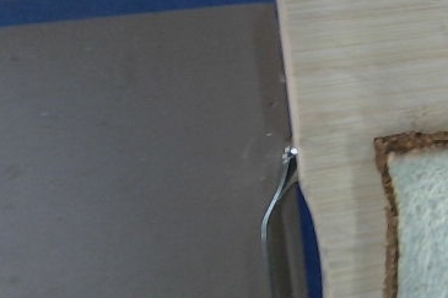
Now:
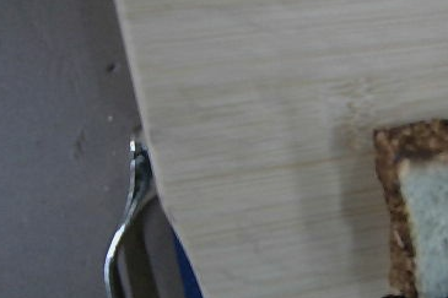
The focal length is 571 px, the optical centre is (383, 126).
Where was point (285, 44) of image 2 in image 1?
[376, 88]
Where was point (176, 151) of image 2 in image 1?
[312, 151]
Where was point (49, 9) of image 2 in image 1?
[243, 70]
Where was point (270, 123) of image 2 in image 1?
[367, 134]
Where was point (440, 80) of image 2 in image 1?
out of view
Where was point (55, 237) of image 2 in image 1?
[232, 208]
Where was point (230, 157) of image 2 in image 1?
[342, 155]
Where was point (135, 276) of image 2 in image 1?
[276, 235]
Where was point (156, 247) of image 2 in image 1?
[290, 216]
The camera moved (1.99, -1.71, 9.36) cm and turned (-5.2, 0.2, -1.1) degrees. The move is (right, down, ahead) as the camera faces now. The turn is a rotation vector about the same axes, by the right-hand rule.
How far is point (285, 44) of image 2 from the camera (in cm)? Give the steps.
Same point in image 1: (376, 88)
Lens distortion: small
With the camera's turn undone = (376, 88) rotated by (5.2, -0.2, 1.1) degrees = (375, 35)
Parallax in x = 375 - 285 = 90 px
Pixels from centre = 375 - 383 = -8 px
Depth = (focal length * move right - pixels from centre * move ahead) / parallax = (571 * 1.99 - (-8) * 9.36) / 90 = (1136.29 - (-74.88)) / 90 = 1211.17 / 90 = 13.5 cm
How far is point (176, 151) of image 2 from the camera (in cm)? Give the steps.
Same point in image 1: (312, 151)
Lens distortion: small
With the camera's turn undone = (312, 151) rotated by (5.2, -0.2, 1.1) degrees = (310, 98)
Parallax in x = 310 - 176 = 134 px
Pixels from centre = 310 - 383 = -73 px
Depth = (focal length * move right - pixels from centre * move ahead) / parallax = (571 * 1.99 - (-73) * 9.36) / 134 = (1136.29 - (-683.28)) / 134 = 1819.57 / 134 = 13.6 cm
